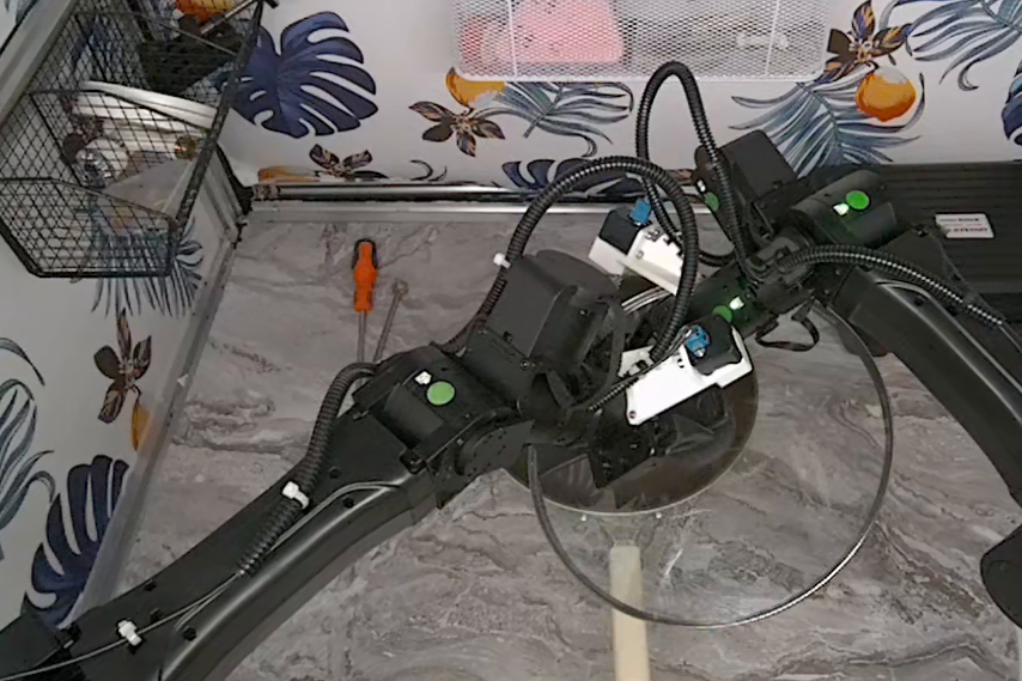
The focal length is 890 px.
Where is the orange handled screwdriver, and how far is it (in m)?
(365, 272), 1.150 m
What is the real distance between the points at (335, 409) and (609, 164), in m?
0.21
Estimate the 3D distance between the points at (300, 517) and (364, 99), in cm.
79.9
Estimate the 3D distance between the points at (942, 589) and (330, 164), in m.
0.96
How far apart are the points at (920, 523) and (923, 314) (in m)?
0.49
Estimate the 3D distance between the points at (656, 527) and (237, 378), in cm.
53.3
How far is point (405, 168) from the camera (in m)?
1.27
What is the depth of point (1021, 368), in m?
0.52
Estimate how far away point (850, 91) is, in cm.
111.3
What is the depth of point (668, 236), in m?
0.70
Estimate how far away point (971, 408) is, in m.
0.53
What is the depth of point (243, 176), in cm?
129.8
